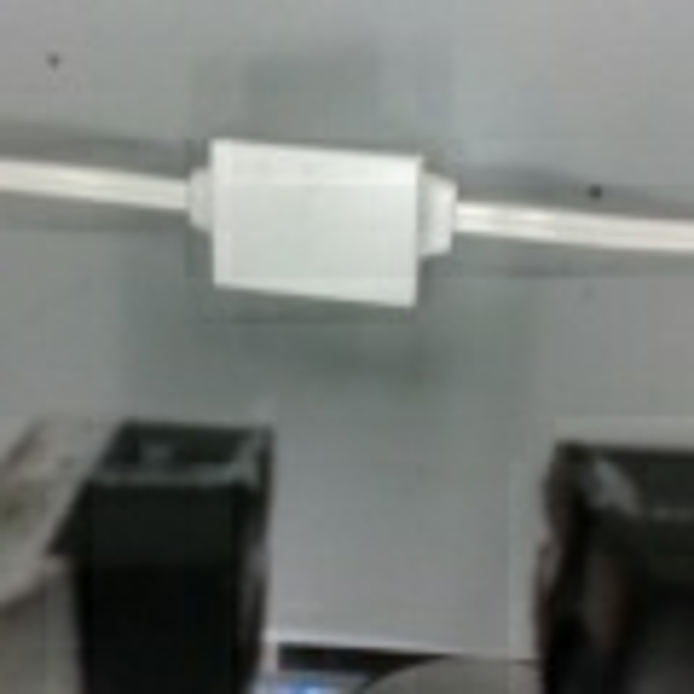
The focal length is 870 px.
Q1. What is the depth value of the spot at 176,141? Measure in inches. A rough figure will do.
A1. About 8 inches

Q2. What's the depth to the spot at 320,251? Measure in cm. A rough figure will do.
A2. About 18 centimetres

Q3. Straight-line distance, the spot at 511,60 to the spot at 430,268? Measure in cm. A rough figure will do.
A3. About 5 centimetres

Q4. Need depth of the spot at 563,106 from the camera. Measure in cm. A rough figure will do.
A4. About 20 centimetres

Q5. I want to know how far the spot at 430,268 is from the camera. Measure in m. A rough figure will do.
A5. About 0.21 metres

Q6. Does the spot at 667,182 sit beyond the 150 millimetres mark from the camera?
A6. Yes

